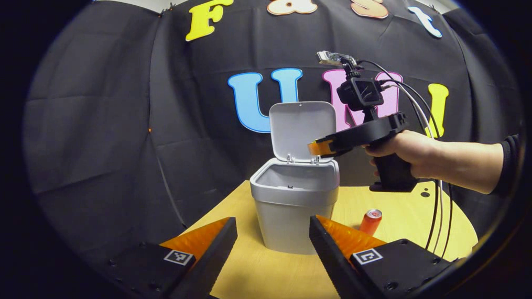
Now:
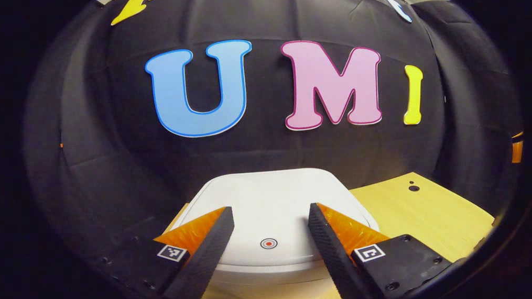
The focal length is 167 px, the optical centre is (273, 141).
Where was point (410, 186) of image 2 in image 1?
[423, 192]
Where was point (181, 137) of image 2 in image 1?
[254, 132]
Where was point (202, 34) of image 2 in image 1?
[266, 61]
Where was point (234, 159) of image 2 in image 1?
hidden
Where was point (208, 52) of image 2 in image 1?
[272, 76]
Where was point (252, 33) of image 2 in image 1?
[302, 62]
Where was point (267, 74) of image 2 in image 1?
[313, 93]
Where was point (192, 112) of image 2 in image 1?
[263, 116]
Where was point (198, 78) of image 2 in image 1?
[267, 94]
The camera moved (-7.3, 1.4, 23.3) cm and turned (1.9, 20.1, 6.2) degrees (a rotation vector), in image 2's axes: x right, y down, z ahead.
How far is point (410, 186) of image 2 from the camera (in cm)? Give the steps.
Match in image 1: (423, 192)
Lens distortion: too large to triangulate
Depth by eye ≈ 56.9 cm
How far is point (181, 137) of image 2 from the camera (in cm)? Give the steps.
Match in image 1: (254, 132)
Lens distortion: too large to triangulate
Depth by eye ≈ 46.1 cm
